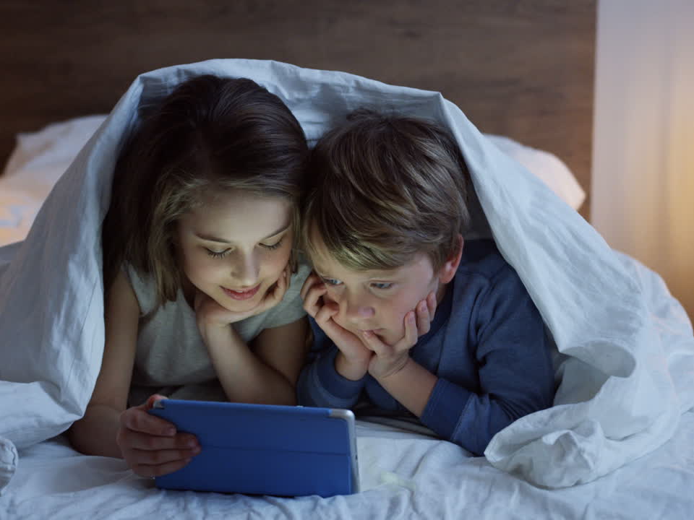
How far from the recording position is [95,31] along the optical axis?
2006 millimetres

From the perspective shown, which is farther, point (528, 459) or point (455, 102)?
point (455, 102)

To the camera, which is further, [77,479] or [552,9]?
[552,9]

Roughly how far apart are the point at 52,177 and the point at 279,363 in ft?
3.30

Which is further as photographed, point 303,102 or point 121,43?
point 121,43

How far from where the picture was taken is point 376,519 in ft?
2.24

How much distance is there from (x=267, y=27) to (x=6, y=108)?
0.74 m

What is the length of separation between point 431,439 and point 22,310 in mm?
484

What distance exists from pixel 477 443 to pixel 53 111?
1.64 meters

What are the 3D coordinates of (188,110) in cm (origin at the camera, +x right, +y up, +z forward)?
(-18, 17, 87)

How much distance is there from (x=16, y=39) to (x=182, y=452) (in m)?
1.67

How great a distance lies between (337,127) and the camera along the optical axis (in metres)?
0.93

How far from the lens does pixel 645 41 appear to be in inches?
76.1

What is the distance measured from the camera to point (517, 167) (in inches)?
37.6

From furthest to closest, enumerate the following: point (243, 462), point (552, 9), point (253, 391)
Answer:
point (552, 9) > point (253, 391) > point (243, 462)

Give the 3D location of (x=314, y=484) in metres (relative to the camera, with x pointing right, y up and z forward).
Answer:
(-0.03, -0.21, 0.73)

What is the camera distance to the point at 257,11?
78.0 inches

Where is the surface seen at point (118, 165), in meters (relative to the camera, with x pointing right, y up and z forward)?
(-0.27, 0.11, 0.93)

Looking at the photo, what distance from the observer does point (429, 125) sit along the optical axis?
89cm

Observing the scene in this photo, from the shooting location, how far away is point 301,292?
37.2 inches

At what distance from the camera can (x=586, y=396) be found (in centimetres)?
84

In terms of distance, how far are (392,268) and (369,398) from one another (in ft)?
0.78

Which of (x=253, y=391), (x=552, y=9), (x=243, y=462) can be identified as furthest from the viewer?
(x=552, y=9)
